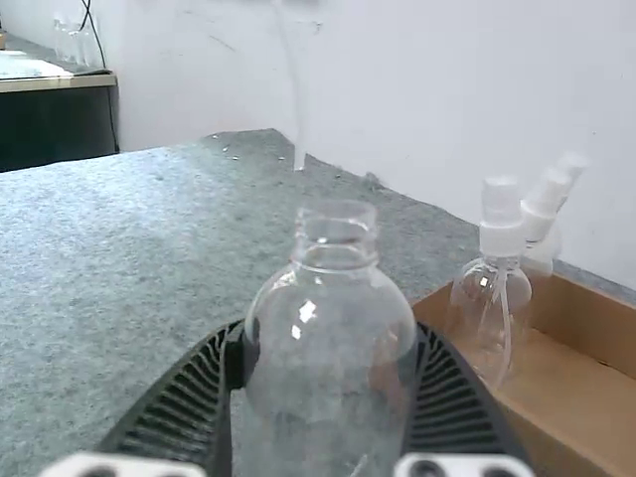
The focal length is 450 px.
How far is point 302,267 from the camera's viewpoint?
4.37 inches

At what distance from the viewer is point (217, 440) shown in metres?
0.086

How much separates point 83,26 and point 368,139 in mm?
964

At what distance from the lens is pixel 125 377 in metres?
0.294

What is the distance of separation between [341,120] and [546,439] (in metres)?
0.554

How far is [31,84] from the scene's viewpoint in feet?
3.557

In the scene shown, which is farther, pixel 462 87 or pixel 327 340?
pixel 462 87

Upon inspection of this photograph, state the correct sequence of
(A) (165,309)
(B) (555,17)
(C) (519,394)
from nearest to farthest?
(C) (519,394), (A) (165,309), (B) (555,17)

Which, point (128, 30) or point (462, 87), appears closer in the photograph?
point (462, 87)

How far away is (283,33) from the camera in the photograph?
718 mm

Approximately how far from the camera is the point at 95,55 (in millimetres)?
1202

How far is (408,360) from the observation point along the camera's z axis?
0.111m

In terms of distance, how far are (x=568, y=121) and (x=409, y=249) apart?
0.669ft

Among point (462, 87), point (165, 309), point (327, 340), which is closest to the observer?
point (327, 340)

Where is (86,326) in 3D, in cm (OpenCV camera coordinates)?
(-17.8, 6.4, 33.4)

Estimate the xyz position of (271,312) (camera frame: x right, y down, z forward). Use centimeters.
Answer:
(-1.4, 1.8, 11.1)

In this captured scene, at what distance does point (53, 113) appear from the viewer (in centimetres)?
120.3

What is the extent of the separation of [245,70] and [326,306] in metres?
0.796

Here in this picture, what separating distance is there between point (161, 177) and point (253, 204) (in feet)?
0.485

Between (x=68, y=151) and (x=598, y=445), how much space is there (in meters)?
1.394

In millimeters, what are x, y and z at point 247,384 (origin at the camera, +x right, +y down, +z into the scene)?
(-20, 37, 114)

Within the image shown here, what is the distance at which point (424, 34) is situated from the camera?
21.45 inches

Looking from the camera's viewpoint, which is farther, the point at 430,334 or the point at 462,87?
the point at 462,87
